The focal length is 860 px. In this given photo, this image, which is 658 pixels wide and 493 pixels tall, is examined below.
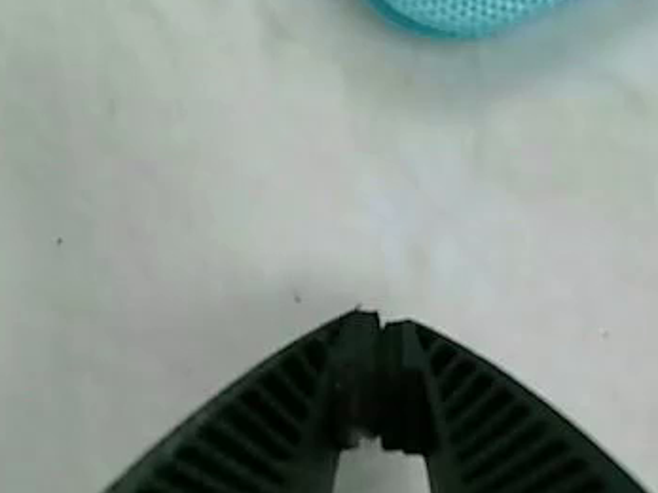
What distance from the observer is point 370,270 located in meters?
0.149

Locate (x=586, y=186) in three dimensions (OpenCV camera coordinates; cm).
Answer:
(4.3, -1.0, 14.1)

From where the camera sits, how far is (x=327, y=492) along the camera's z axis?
0.115m

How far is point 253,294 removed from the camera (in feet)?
0.505

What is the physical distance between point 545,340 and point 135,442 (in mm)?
74

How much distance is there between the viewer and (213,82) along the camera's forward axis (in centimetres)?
15.4

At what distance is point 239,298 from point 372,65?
1.86 inches

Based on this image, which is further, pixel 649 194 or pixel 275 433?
pixel 649 194

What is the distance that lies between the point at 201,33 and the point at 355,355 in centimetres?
6.9

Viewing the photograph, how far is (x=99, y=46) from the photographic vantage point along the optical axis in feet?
0.529

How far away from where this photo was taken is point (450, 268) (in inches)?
5.76

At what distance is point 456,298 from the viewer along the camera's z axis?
14.5 centimetres

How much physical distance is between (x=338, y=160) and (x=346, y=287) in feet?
0.073

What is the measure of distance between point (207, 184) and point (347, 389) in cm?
5.3

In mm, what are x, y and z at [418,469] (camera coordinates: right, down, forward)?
(15, 37, 145)

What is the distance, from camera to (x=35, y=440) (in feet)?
0.536

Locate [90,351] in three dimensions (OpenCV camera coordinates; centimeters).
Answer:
(-4.3, 1.9, 16.1)

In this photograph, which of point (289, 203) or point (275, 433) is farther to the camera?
point (289, 203)

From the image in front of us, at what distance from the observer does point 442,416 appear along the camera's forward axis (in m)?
0.108

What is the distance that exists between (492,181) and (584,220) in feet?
0.056
